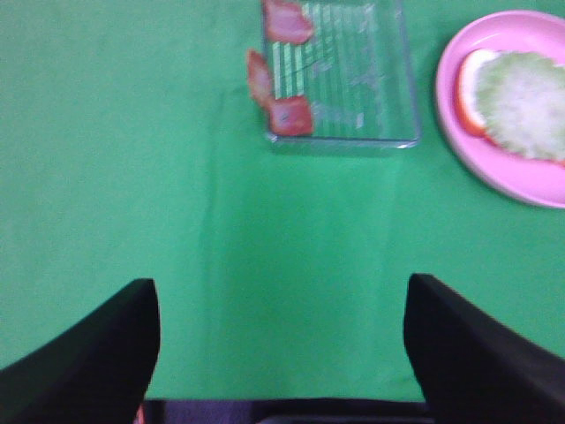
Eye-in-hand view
Compute the lateral displacement of the plate @ (532, 181) from the center of the fingertips.
1) left 24.5 cm
2) right 24.5 cm
Answer: 2
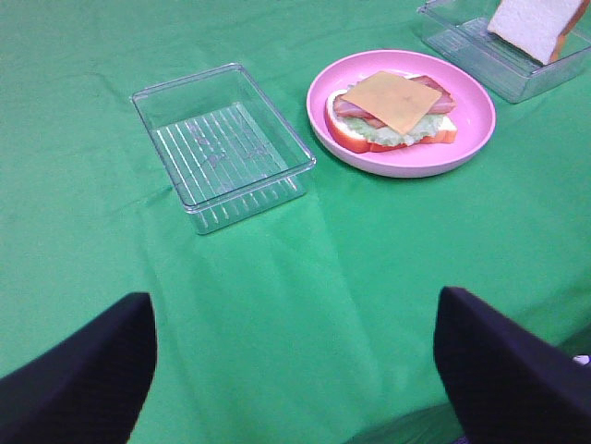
Compute the lateral displacement of the sandwich @ (391, 111) from the center of the fingertips.
1) right 11.2 cm
2) left 11.2 cm
Answer: 1
